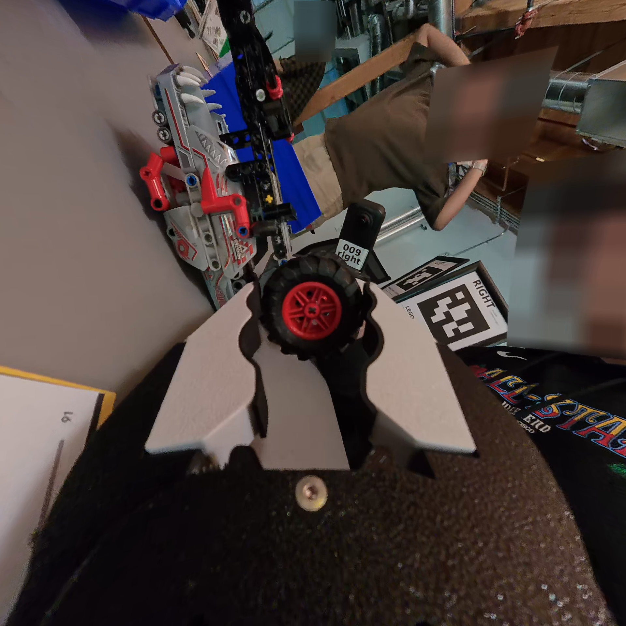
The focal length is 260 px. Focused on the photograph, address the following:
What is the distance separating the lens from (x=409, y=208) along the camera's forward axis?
4.042 m

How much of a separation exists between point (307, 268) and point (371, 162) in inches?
43.42

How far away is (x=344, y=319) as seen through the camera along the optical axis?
5.20 inches

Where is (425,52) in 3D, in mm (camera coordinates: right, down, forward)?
(449, -1034, 1043)

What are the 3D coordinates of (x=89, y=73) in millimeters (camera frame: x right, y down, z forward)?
(-142, -152, 166)

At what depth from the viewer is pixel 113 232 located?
0.128 meters

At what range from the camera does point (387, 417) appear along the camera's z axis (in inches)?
2.68

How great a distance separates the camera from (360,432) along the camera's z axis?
0.362 m

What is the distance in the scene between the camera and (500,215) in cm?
325.4

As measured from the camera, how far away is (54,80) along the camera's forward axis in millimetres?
136

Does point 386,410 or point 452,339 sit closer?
point 386,410

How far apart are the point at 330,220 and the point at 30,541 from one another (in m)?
4.194

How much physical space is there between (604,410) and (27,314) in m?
0.433

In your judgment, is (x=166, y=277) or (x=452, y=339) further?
(x=452, y=339)

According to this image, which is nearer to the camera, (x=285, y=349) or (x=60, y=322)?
(x=60, y=322)

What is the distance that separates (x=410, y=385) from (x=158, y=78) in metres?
0.196

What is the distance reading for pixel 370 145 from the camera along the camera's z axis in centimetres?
101.2
